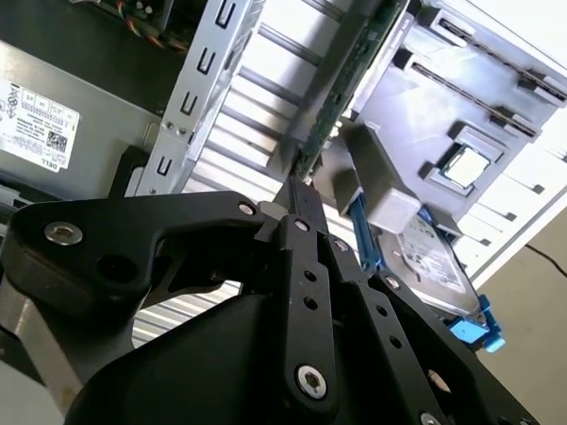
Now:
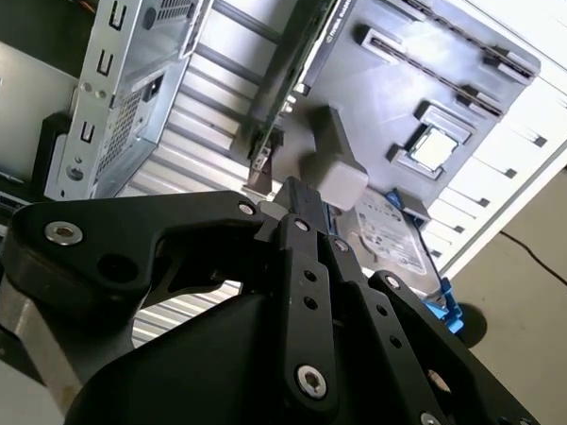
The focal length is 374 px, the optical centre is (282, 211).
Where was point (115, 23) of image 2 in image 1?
[203, 67]
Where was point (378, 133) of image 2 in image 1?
[412, 152]
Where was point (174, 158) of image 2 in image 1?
[210, 174]
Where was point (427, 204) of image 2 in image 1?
[457, 219]
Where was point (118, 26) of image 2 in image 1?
[205, 71]
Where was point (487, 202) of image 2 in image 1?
[514, 216]
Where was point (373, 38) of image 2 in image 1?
[414, 63]
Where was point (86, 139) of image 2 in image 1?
[162, 172]
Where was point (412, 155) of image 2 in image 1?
[445, 173]
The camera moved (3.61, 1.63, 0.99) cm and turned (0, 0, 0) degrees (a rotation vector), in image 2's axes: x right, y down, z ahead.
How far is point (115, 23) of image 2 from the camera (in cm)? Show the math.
In image 1: (203, 67)
Lens distortion: small
With the camera's turn undone = (203, 67) rotated by (0, 0, 0) degrees = (203, 67)
Disparity in x = 203 - 115 = 88 px
Pixels from centre = 203 - 282 = -79 px
Depth = (focal length * move right - pixels from centre * move ahead) / disparity = (374 * 3.61 - (-79) * 0.99) / 88 = (1350.14 - (-78.21)) / 88 = 1428.35 / 88 = 16.2 cm
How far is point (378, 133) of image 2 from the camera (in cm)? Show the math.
In image 1: (412, 152)
Lens distortion: small
With the camera's turn undone = (412, 152) rotated by (0, 0, 0) degrees = (412, 152)
Disparity in x = 412 - 378 = 34 px
Pixels from centre = 412 - 282 = 130 px
Depth = (focal length * move right - pixels from centre * move ahead) / disparity = (374 * 3.61 - 130 * 0.99) / 34 = (1350.14 - 128.7) / 34 = 1221.44 / 34 = 35.9 cm
